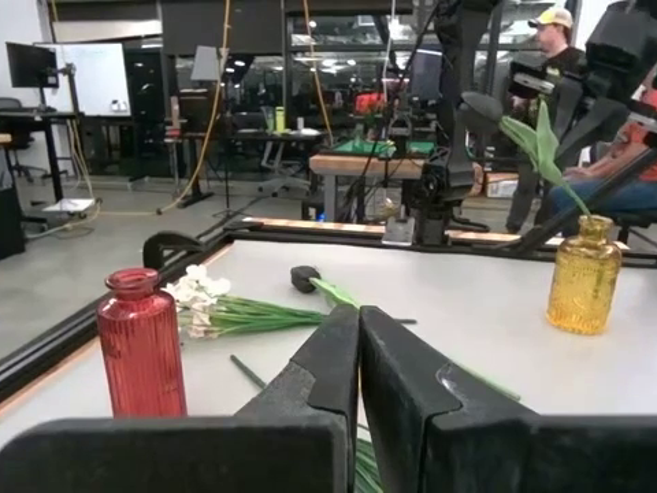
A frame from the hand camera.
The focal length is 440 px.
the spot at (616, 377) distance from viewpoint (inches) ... 17
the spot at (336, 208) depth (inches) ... 88
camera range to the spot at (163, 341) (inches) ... 12
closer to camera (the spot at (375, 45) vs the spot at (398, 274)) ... spot at (398, 274)
